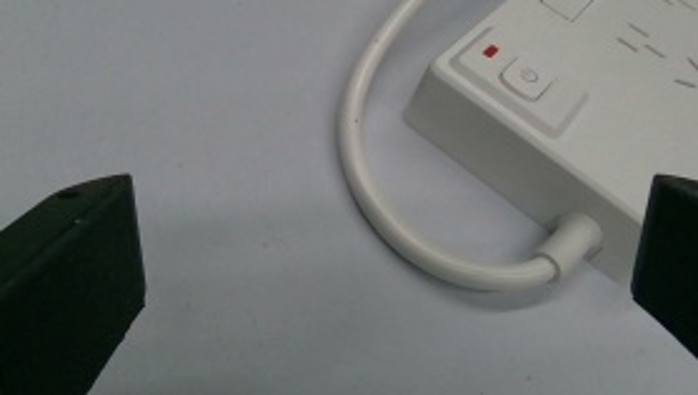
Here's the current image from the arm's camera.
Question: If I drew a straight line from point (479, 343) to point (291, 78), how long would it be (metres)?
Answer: 0.100

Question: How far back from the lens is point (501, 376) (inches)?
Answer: 5.4

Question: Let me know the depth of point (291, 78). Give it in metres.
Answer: 0.177

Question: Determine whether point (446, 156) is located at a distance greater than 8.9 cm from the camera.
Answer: Yes.

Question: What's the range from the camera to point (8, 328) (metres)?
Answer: 0.062

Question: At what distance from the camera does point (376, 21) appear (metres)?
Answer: 0.203

